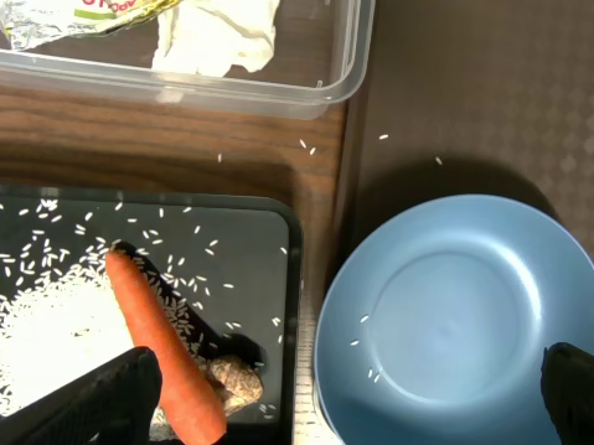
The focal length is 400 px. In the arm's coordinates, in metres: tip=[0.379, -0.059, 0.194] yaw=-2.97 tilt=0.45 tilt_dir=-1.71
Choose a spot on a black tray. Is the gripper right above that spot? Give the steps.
Black tray: at (253, 224)
Spot straight below the gripper: (310, 262)
Offset right in the image ≈ -0.040 m
Offset up in the image ≈ 0.027 m
Image right, in the arm's axes = (cos(yaw), sin(yaw)) = (cos(-2.97), sin(-2.97)) = (-0.985, -0.171)
Image up, in the arm's axes = (-sin(yaw), cos(yaw)) = (0.171, -0.985)
Move = offset right · image right + offset up · image up = -0.040 · (-0.985, -0.171) + 0.027 · (0.171, -0.985) = (0.044, -0.020) m
Goal = tip + move = (0.379, -0.059) + (0.044, -0.020) = (0.423, -0.079) m
Length of the move = √(0.044² + (-0.020)²) = 0.048 m
Lined up (within 0.02 m)? 0.048 ≥ 0.02, so no
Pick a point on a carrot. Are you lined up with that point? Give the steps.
Carrot: at (190, 400)
Spot straight below the gripper: (310, 262)
Offset right in the image ≈ -0.073 m
Offset up in the image ≈ -0.078 m
Image right, in the arm's axes = (cos(yaw), sin(yaw)) = (cos(-2.97), sin(-2.97)) = (-0.985, -0.171)
Image up, in the arm's axes = (-sin(yaw), cos(yaw)) = (0.171, -0.985)
Move = offset right · image right + offset up · image up = -0.073 · (-0.985, -0.171) + (-0.078) · (0.171, -0.985) = (0.059, 0.089) m
Goal = tip + move = (0.379, -0.059) + (0.059, 0.089) = (0.438, 0.030) m
Length of the move = √(0.059² + 0.089²) = 0.107 m
Lined up (within 0.02 m)? 0.107 ≥ 0.02, so no
